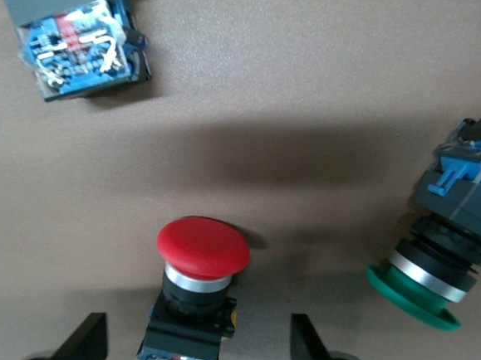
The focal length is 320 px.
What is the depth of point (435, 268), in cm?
12.1
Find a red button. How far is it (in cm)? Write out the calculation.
Position in the image: (203, 246)
Opposite edges: (158, 248), (247, 248)
Size in the image = 247 - 158 = 89 px
Physical size ~ 4.0 cm
Depth = focal length * physical size / size in the image = 320 * 4.0 / 89 = 14.4 cm
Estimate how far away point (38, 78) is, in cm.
11.5
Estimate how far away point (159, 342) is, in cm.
14.0
